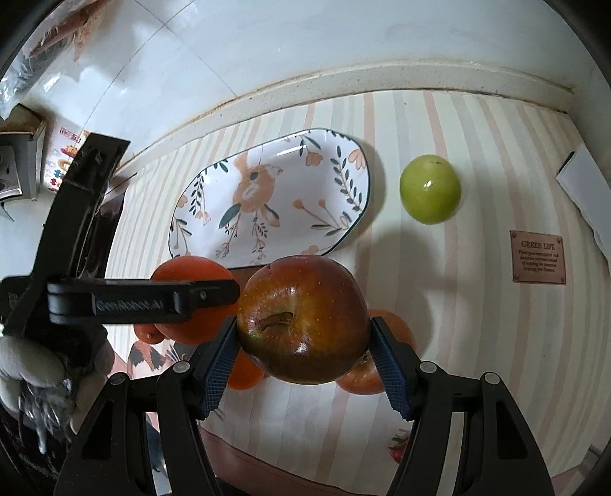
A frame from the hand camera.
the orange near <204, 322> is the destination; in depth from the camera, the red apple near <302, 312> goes farther
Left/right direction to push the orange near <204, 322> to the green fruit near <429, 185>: right.
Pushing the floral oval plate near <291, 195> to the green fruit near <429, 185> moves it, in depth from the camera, closer
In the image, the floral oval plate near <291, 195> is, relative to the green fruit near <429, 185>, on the left.
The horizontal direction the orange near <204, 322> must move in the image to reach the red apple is right.
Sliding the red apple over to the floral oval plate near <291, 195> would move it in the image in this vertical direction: up.
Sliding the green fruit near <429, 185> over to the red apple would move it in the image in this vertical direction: down.
